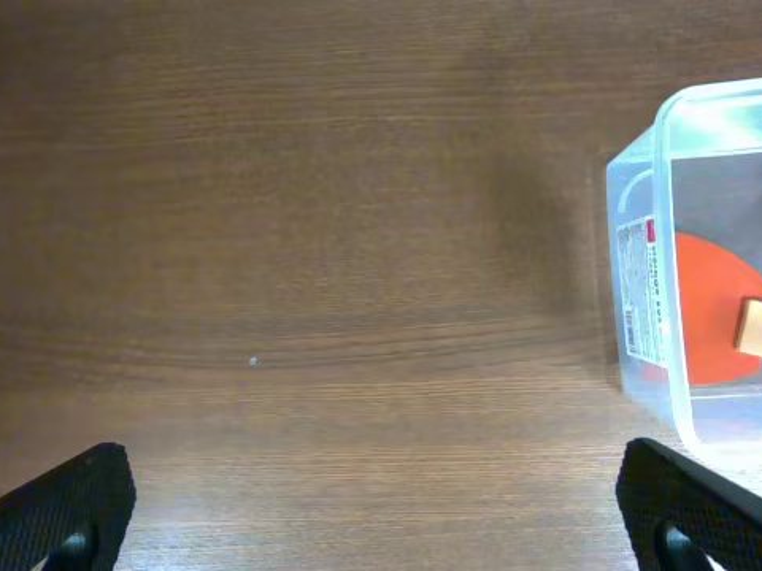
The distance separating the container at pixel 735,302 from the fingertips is 32.9 cm.
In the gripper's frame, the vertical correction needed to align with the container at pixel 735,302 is 8.1 cm down.
